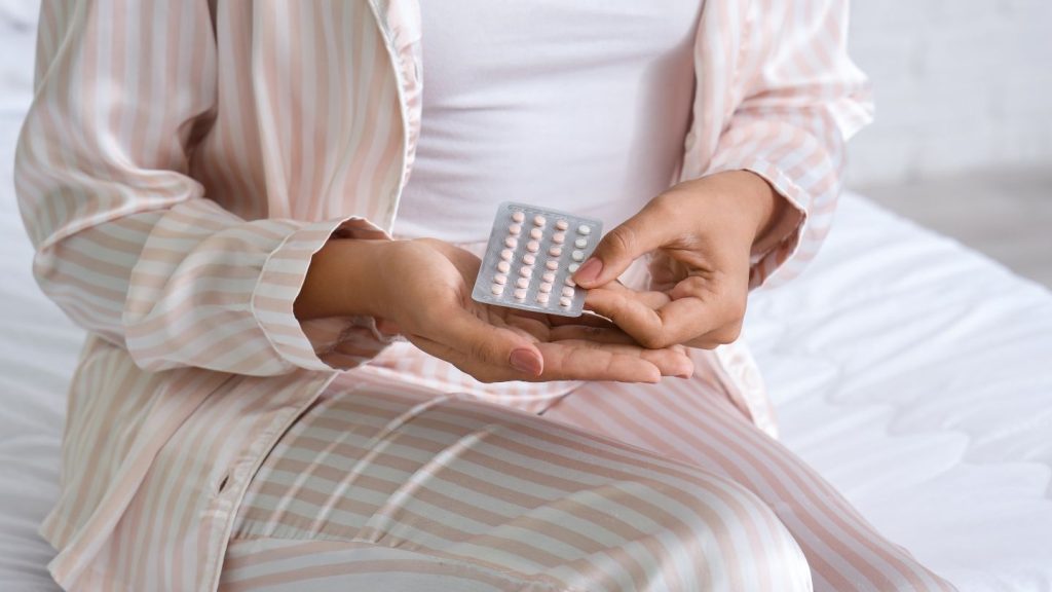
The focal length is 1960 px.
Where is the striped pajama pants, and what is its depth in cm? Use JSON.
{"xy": [546, 500], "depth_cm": 88.9}
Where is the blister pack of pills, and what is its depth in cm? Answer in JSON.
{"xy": [535, 259], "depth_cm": 93.8}
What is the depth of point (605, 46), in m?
1.085
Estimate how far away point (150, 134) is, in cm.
101.1
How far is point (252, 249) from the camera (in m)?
0.958
